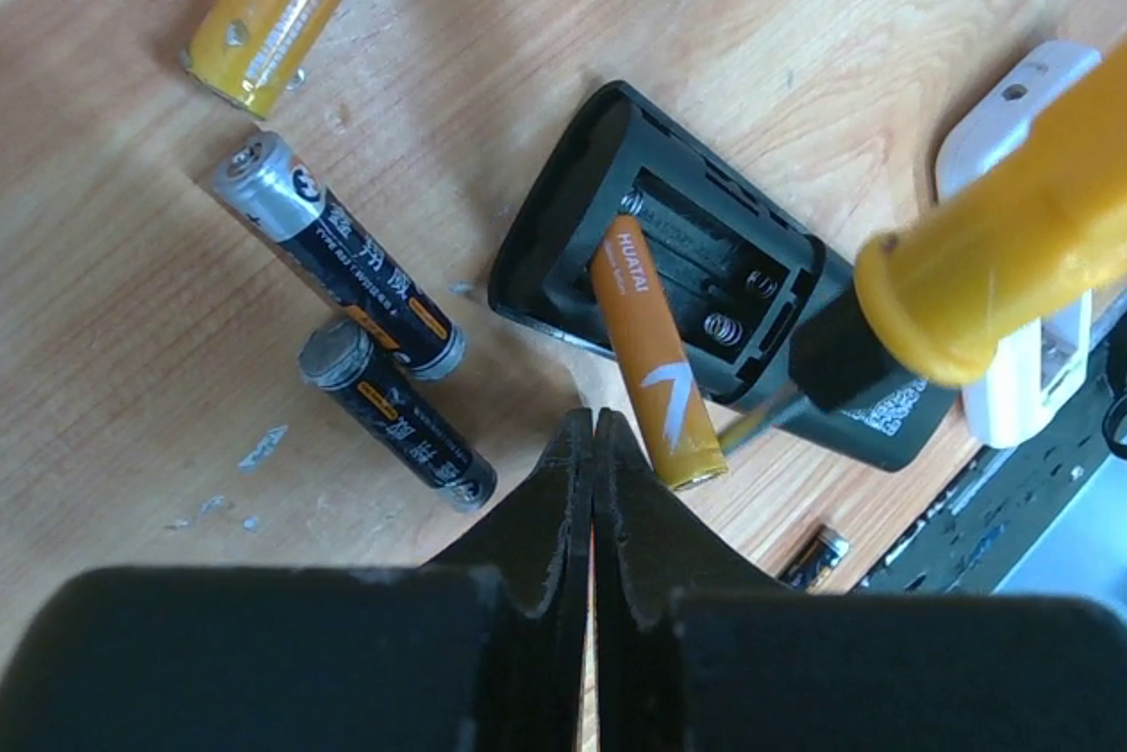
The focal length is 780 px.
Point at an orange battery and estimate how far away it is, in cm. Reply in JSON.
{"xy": [686, 458], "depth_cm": 11.0}
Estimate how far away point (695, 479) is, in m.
0.112
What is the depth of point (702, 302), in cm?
14.5
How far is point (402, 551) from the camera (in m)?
0.140
